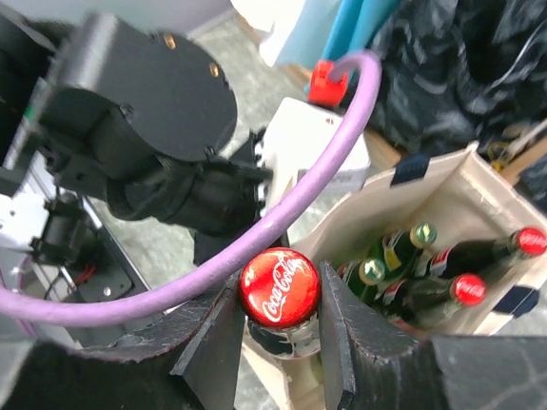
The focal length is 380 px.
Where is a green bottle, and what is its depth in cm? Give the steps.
Position in the image: (400, 247)
Endpoints: (395, 231), (415, 263)
Size in pixels = √((415 − 395)² + (263 − 231)²) = 38 px
Physical size ≈ 5.0 cm
Depth = focal length × physical size ÷ size in pixels = 380 × 5.0 ÷ 38 = 50.0 cm
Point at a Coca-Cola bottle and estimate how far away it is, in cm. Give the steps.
Position in the image: (419, 303)
Endpoints: (426, 276), (432, 326)
Size in pixels = √((432 − 426)² + (326 − 276)²) = 50 px
Physical size ≈ 5.2 cm
Depth = focal length × physical size ÷ size in pixels = 380 × 5.2 ÷ 50 = 39.5 cm
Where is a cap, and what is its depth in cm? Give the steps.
Position in the image: (280, 283)
Endpoints: (239, 288), (320, 288)
Size in pixels = 320 − 239 = 81 px
Physical size ≈ 2.6 cm
Depth = focal length × physical size ÷ size in pixels = 380 × 2.6 ÷ 81 = 12.2 cm
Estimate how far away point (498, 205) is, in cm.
38.7
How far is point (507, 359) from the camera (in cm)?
3.2
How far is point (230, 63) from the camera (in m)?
0.710
